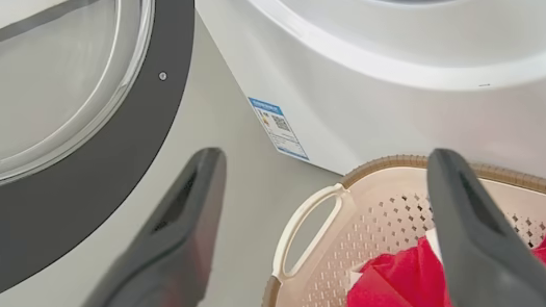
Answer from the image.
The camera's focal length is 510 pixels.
Operator: Let me know the depth of the basket at (527, 181). Answer in millimeters. Digits only.
Robot: 430
Operator: How far is the surface at (293, 141) located from the basket at (527, 181) in millimeters? Digits only.
Robot: 353
Operator: From where this photo was taken, how far away is the surface at (390, 2) in millimeters? Digits only.
Robot: 428
Operator: depth from camera for the surface at (297, 40)
Answer in millimeters. Digits only.
Robot: 527
Operator: Of the two, the surface at (293, 141) and the surface at (541, 119), which one is farther back?
Robot: surface at (293, 141)
Operator: What depth would a depth sensor at the camera report for the surface at (299, 48) in millimeters? Digits only.
Robot: 538
